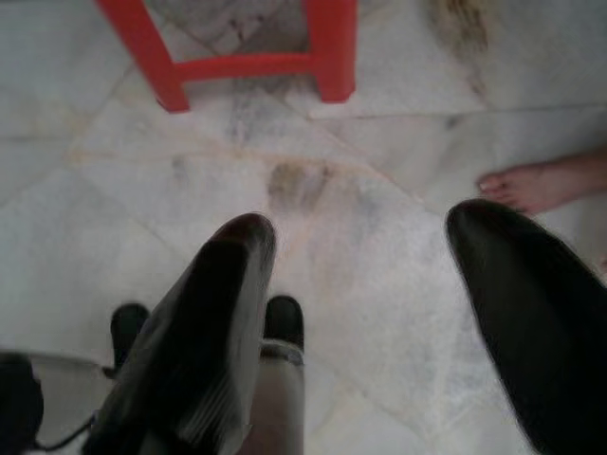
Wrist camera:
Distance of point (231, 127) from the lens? 25.8 in, roughly.
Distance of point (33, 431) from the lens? 11.3 in, roughly.
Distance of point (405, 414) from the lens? 24.5 in, roughly.
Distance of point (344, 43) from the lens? 19.1 in, roughly.
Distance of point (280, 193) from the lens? 25.6 in, roughly.
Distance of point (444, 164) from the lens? 25.4 in, roughly.
